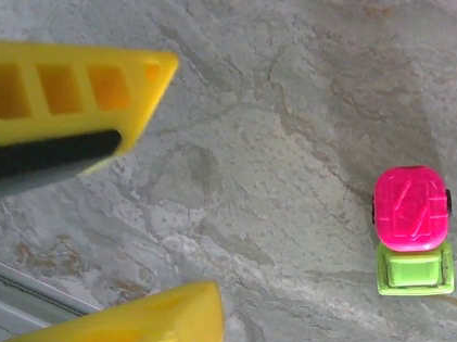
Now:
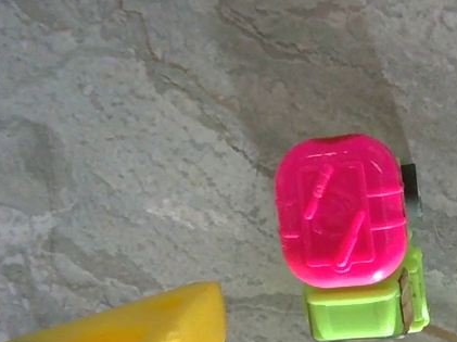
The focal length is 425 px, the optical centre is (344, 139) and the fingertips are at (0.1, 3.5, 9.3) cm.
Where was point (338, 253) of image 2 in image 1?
[411, 229]
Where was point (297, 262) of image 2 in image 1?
[387, 234]
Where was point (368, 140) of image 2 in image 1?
[428, 169]
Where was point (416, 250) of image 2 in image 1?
[447, 243]
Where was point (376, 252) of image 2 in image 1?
[432, 230]
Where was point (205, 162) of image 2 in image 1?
[313, 181]
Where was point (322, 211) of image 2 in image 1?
[403, 205]
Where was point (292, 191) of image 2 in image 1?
[387, 194]
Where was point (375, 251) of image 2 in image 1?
[431, 229]
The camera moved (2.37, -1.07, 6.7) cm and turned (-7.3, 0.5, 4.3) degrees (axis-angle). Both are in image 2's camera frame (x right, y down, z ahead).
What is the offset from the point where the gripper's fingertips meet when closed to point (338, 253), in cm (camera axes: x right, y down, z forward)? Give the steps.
In image 1: (411, 229)
Lens distortion: small
Corrected for the turn = (411, 229) rotated by (7.3, -0.5, -4.3) degrees = (410, 169)
Disparity in y = 169 − 253 = -84 px
Pixels from centre = 169 − 139 = 30 px
Depth = (focal length × move down − pixels from centre × move ahead) ÷ disparity = (425 × (-1.07) − 30 × 6.7) ÷ (-84) = (-454.75 − 201) ÷ (-84) = -655.75 ÷ (-84) = 7.8 cm
Right of the camera = (x − centre x) × depth ÷ focal length = (338 − 344) × 7.8 ÷ 425 = -0.1 cm
Down from the camera = (y − centre y) × depth ÷ focal length = (253 − 139) × 7.8 ÷ 425 = 2.1 cm
Offset = (right, down, depth) − fingertips = (-0.1, 2.1, 7.8) − (0.1, 3.5, 9.3) = (-0.2, -1.4, -1.5) cm
Is that point where the fingertips would close? no
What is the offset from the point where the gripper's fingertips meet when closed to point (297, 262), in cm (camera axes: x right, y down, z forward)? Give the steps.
In image 1: (387, 234)
Lens distortion: small
Corrected for the turn = (387, 234) rotated by (7.3, -0.5, -4.3) degrees = (387, 175)
Disparity in x = 387 − 297 = 90 px
Pixels from centre = 387 − 344 = 43 px
Depth = (focal length × move right − pixels from centre × move ahead) ÷ disparity = (425 × 2.37 − 43 × 6.7) ÷ 90 = (1007.25 − 288.1) ÷ 90 = 719.15 ÷ 90 = 8.0 cm
Right of the camera = (x − centre x) × depth ÷ focal length = (297 − 344) × 8.0 ÷ 425 = -0.9 cm
Down from the camera = (y − centre y) × depth ÷ focal length = (262 − 139) × 8.0 ÷ 425 = 2.3 cm
Offset = (right, down, depth) − fingertips = (-0.9, 2.3, 8.0) − (0.1, 3.5, 9.3) = (-1.0, -1.2, -1.3) cm
Is that point where the fingertips would close? maybe
